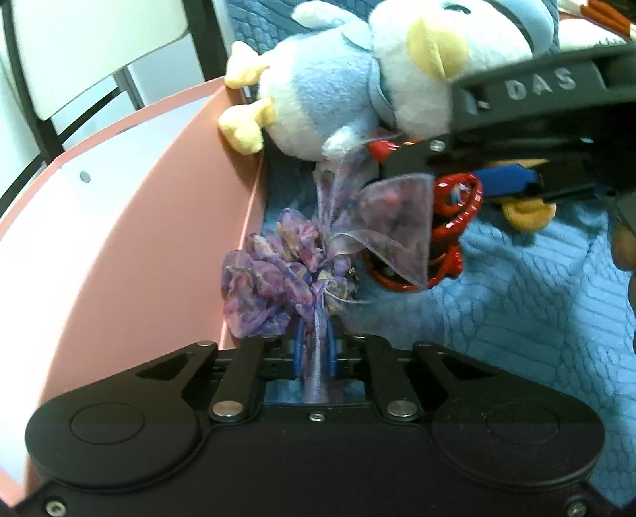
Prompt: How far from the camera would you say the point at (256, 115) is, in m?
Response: 0.216 m

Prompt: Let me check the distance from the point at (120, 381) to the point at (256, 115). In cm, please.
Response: 21.1 cm

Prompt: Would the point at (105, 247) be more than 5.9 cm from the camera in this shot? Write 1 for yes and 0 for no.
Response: 1

